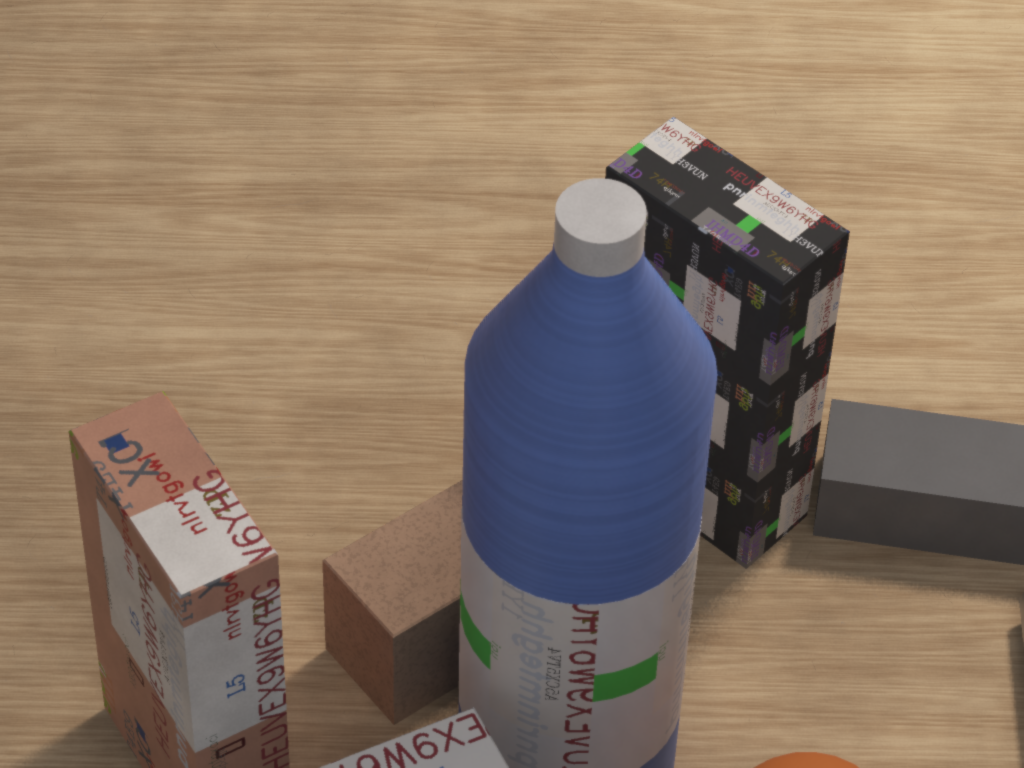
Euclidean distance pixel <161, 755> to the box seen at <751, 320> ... 1 foot.
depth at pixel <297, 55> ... 5 feet.
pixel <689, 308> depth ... 4 feet.
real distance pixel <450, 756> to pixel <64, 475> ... 1 foot.
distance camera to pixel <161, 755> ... 4 feet.
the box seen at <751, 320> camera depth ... 4 feet.
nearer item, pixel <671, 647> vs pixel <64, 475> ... Pixel <671, 647>.
